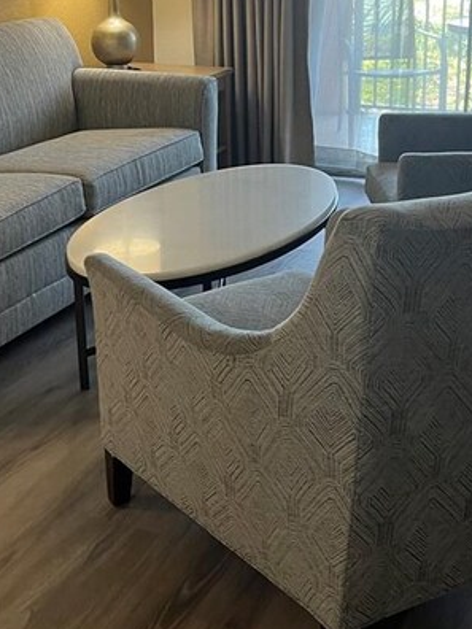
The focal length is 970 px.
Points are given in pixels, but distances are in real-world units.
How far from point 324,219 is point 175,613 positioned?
125cm

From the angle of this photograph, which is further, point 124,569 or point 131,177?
point 131,177

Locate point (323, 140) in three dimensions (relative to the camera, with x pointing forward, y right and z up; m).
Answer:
(4.85, 0.44, 0.88)

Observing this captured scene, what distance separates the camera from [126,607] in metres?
2.00

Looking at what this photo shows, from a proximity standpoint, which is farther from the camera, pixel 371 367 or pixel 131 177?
pixel 131 177

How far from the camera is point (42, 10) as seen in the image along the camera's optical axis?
4.18 m

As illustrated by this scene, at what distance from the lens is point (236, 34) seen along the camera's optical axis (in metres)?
4.71

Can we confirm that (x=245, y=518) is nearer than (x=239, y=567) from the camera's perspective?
Yes

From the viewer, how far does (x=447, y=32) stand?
4.32 metres

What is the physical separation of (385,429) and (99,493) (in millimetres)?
1071

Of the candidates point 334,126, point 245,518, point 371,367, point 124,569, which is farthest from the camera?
point 334,126

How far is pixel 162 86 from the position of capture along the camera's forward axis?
400 centimetres

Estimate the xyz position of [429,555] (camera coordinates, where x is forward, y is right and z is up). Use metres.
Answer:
(1.67, 0.32, -0.39)

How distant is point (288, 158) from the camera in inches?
188

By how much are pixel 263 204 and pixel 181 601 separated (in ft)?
4.27

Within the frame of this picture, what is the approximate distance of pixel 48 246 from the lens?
309 centimetres

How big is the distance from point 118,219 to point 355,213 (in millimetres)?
1602

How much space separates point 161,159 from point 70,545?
6.12 feet

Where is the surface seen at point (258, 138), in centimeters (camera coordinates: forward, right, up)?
(485, 11, 89)

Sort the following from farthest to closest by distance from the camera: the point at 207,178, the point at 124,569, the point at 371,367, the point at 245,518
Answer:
the point at 207,178, the point at 124,569, the point at 245,518, the point at 371,367

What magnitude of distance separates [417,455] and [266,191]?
5.46ft

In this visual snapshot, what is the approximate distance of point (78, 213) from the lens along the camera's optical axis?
3.23 meters

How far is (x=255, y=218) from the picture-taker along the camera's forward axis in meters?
2.80
